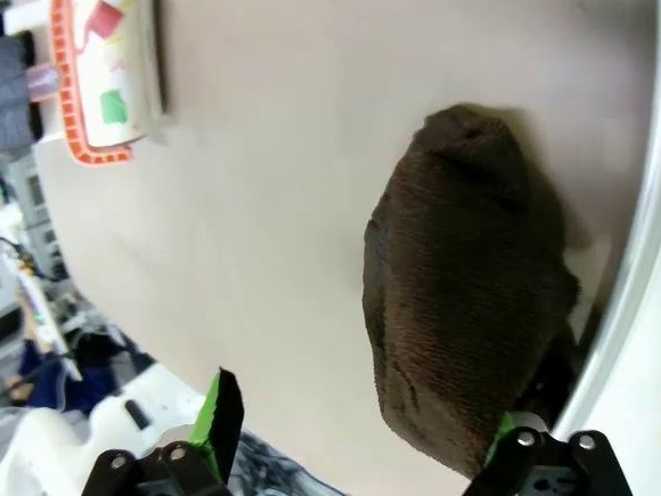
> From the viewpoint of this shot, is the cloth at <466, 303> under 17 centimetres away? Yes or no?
Yes
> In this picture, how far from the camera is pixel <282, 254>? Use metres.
0.253 metres
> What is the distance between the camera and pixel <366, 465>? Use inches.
11.9 inches
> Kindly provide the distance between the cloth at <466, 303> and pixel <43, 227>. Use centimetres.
204.2 centimetres
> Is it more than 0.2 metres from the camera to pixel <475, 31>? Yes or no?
No
